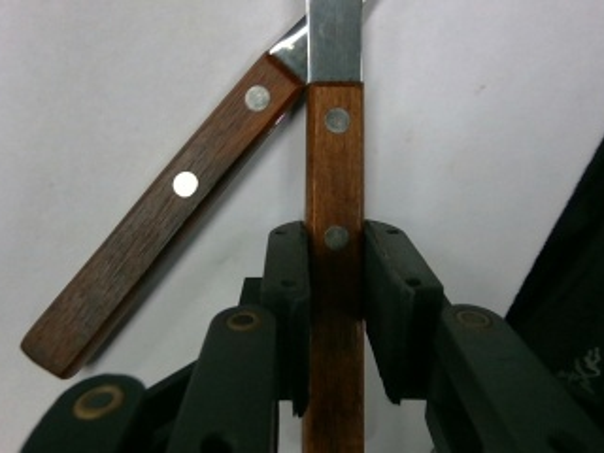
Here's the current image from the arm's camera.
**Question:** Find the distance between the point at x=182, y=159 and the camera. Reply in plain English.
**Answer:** The depth is 100 mm.

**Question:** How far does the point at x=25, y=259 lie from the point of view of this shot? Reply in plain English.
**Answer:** I'd estimate 108 mm.

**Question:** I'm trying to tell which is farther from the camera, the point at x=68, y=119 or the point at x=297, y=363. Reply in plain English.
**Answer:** The point at x=68, y=119 is further away.

